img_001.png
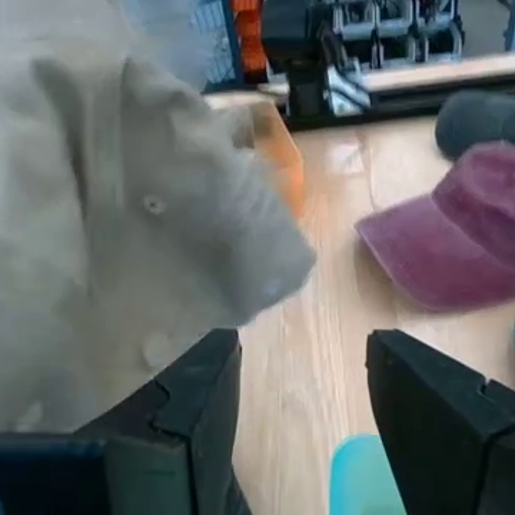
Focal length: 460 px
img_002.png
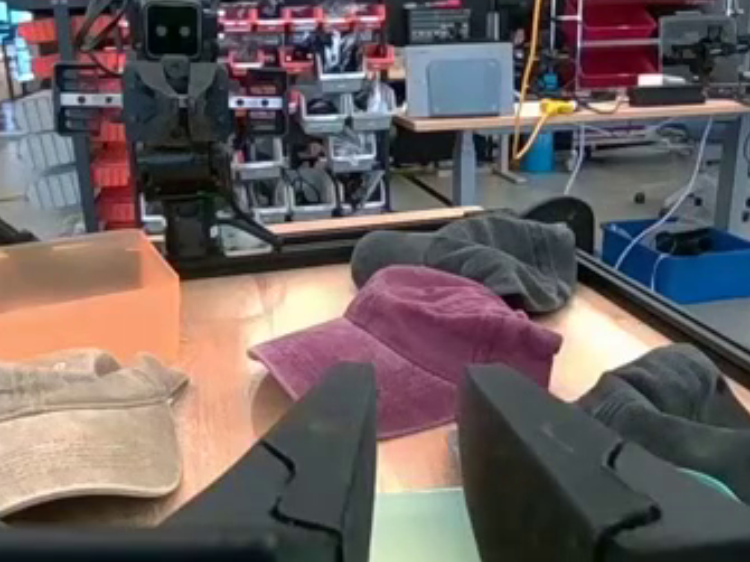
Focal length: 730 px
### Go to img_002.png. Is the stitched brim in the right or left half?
left

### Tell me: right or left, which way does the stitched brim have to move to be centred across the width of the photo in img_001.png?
left

